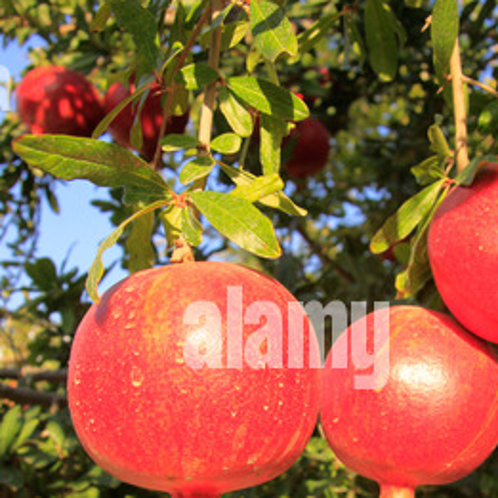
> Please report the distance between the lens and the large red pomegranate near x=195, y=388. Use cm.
I'd say 43.4 centimeters.
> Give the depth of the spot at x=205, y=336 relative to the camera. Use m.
Roughly 0.436 meters.
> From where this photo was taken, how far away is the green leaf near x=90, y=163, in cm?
Estimated at 45.5 centimeters.
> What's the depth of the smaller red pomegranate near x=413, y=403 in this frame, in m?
Maybe 0.494 meters.
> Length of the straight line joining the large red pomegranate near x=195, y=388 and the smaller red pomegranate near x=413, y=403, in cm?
Around 10.1 centimeters, point to point.
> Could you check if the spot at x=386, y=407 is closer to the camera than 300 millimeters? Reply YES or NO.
NO
